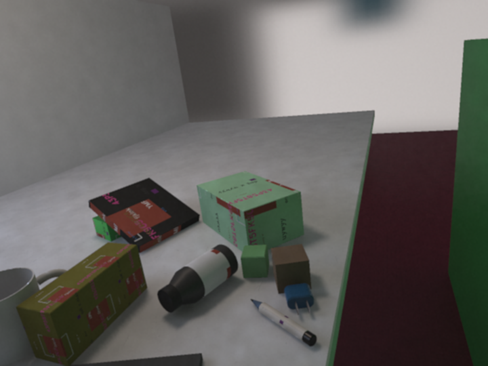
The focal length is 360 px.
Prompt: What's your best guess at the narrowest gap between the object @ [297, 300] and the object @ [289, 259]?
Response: About 8 millimeters.

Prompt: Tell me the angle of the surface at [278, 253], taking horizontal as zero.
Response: About 0°.

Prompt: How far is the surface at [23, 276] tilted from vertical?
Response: About 1°.

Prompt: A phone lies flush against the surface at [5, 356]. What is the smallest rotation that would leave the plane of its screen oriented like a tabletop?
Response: About 80°.

